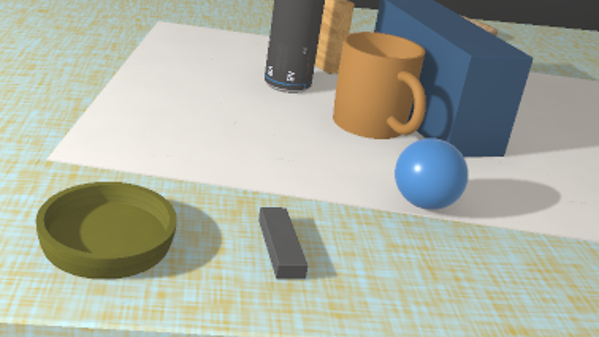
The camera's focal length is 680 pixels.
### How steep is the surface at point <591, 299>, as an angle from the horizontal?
roughly 0°

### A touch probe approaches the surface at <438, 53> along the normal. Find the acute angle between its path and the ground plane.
roughly 0°

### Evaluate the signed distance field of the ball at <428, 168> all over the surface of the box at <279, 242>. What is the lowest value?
roughly 96 mm

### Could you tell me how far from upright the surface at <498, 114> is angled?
roughly 0°

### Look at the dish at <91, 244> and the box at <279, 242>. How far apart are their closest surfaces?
roughly 64 mm

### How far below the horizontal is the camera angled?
roughly 28°

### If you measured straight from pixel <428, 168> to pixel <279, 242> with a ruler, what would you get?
roughly 135 mm

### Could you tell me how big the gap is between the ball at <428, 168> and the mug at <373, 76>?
roughly 48 mm

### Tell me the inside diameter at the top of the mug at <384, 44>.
roughly 73 mm

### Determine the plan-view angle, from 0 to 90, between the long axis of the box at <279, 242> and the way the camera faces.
roughly 17°

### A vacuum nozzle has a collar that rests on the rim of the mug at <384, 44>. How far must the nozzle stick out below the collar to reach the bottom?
roughly 81 mm

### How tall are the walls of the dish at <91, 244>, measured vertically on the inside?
roughly 14 mm

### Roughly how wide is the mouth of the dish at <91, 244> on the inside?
roughly 83 mm

